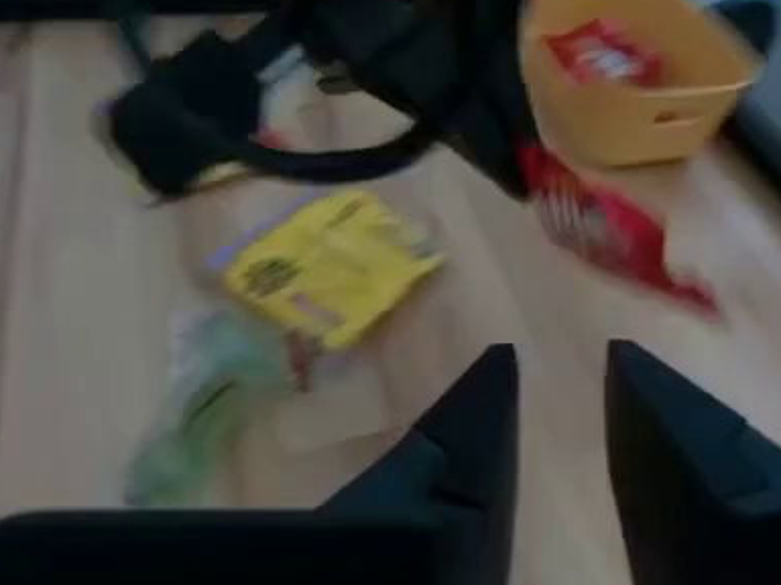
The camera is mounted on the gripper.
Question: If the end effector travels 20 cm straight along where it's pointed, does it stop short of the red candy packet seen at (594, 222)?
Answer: Nope.

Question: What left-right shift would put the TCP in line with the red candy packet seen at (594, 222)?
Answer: Looks like 2.5 cm right.

